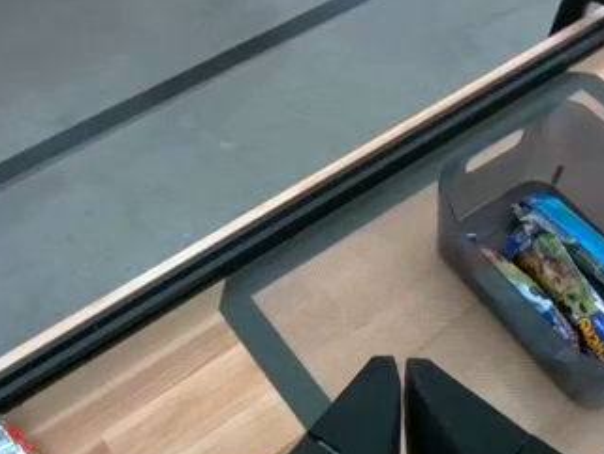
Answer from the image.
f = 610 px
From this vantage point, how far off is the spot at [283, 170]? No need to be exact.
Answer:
Somewhere near 1.64 metres.
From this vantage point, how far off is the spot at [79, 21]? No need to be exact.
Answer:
Somewhere near 2.08 metres.
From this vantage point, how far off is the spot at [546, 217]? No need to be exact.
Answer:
Somewhere near 0.46 metres.
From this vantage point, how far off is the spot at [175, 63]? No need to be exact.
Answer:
Somewhere near 1.93 metres.
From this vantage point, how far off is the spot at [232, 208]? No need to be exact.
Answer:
Somewhere near 1.57 metres.
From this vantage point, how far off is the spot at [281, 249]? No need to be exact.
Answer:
Somewhere near 0.49 metres.
